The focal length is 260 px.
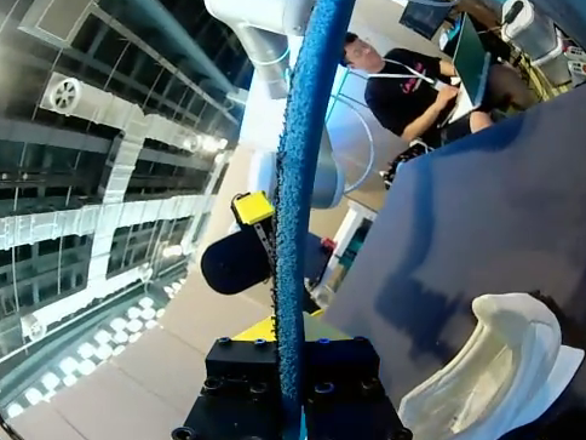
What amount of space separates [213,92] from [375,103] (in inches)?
239.74

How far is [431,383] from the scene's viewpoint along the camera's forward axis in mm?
159

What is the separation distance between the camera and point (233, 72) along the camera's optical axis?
5.964 metres

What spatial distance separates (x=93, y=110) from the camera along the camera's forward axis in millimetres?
2992

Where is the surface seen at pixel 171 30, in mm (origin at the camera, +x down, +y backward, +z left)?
(-3628, -3523, 2352)

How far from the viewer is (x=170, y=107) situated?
5094mm

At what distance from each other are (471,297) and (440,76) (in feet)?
4.624

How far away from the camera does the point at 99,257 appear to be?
14.565 ft

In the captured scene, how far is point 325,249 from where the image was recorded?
1.839 m

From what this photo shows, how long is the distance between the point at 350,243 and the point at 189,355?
6.000ft

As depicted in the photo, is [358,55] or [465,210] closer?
[465,210]

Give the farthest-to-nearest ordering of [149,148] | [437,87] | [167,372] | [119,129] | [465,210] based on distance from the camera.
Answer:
[149,148]
[119,129]
[167,372]
[437,87]
[465,210]

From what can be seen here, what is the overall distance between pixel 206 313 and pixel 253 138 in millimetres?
1784

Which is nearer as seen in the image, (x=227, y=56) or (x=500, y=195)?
(x=500, y=195)

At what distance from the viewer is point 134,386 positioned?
1.375 metres

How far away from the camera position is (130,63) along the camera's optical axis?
3.438 metres

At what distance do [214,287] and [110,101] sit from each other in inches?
186.18

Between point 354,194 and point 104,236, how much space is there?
16.798ft

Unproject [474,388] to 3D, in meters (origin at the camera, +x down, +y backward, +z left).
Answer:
(0.154, -0.150, -0.164)

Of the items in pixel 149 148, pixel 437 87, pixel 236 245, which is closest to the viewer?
pixel 236 245

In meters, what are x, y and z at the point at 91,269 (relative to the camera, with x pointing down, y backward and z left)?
(1.103, -4.232, 4.381)

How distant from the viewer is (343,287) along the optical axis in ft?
3.086

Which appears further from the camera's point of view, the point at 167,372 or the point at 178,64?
the point at 178,64
